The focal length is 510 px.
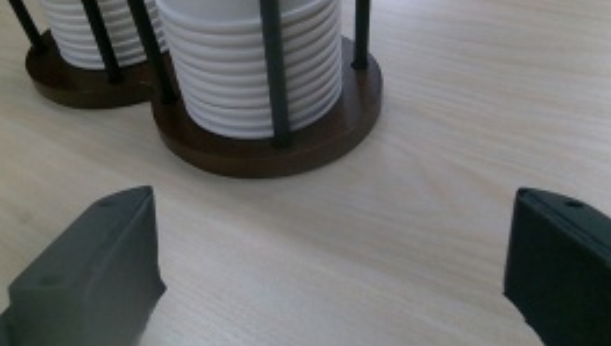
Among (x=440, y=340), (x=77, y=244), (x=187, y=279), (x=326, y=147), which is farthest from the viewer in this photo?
(x=326, y=147)

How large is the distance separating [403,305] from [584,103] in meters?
0.14

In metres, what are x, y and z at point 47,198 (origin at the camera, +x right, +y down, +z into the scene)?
(-0.109, 0.011, 0.208)

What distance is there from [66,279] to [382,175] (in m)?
0.15

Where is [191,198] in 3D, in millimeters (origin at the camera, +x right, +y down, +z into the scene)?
(-46, 10, 202)

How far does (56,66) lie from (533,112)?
23.8 centimetres

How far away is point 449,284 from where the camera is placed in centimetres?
16.6

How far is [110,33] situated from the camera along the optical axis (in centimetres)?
24.2

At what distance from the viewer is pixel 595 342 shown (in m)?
0.08

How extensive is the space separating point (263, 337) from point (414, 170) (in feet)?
0.30

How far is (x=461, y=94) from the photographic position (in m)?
0.24

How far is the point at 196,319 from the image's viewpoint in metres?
0.16

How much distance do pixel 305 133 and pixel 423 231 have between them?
6.1 centimetres

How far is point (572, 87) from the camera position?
0.778 feet

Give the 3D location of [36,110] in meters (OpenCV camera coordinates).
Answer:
(-0.139, -0.032, 0.256)

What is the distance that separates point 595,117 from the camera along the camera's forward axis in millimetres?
221

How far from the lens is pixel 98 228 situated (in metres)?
0.08

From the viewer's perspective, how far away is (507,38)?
272mm

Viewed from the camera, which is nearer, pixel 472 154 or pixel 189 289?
pixel 189 289

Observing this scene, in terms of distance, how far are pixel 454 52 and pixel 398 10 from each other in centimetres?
5.4

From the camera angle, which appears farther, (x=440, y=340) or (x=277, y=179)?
(x=277, y=179)

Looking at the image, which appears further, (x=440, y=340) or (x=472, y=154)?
(x=472, y=154)

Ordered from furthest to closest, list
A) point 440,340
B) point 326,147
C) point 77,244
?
point 326,147 > point 440,340 > point 77,244
